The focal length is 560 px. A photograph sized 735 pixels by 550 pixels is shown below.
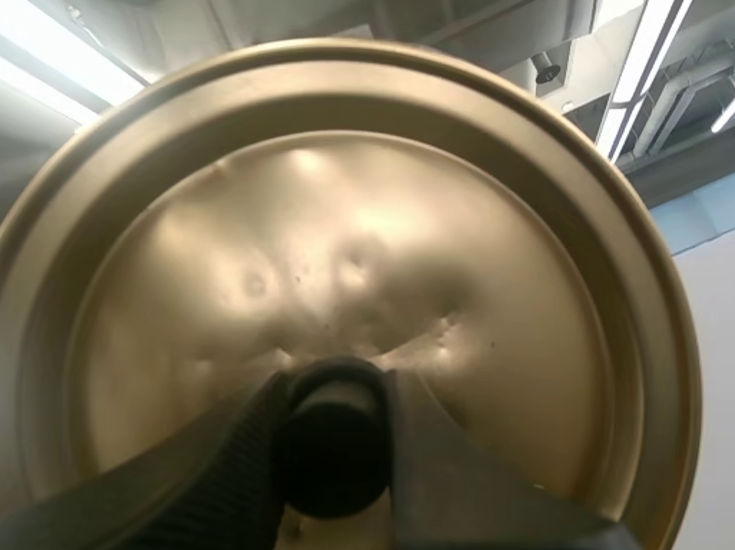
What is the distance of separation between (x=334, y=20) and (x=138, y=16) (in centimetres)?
66.5

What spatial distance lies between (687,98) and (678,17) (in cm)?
259.6

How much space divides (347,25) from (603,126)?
2130 millimetres

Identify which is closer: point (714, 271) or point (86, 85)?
point (714, 271)

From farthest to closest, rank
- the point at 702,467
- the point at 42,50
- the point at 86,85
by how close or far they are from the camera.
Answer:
the point at 86,85, the point at 42,50, the point at 702,467

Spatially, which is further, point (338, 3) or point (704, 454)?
point (338, 3)

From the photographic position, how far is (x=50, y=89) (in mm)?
1432

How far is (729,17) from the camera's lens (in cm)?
350.1

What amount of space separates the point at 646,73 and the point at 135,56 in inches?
89.58

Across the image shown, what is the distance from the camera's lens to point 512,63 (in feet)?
7.78

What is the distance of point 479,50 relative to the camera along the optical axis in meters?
2.21

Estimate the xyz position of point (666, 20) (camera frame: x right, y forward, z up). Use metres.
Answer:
(1.170, 2.076, 0.997)

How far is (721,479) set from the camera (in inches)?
16.01

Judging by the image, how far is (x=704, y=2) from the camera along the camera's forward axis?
338.5 cm

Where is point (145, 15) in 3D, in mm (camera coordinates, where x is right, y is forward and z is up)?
(-756, 1933, 890)

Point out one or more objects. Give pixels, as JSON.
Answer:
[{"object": "gold lid", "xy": [367, 258]}]

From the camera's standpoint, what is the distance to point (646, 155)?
16.653 ft

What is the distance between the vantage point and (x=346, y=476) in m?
0.12
